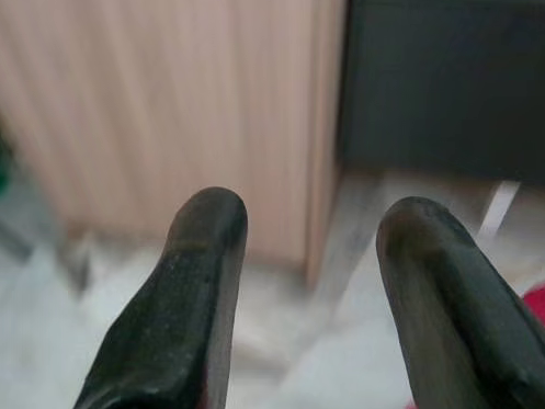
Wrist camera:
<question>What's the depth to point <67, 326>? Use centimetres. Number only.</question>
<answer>86.9</answer>
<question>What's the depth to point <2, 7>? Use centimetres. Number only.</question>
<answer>62.1</answer>
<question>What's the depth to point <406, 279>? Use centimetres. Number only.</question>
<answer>8.7</answer>
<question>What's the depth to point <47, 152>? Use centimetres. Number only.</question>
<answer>81.8</answer>
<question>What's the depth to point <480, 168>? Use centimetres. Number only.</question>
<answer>82.0</answer>
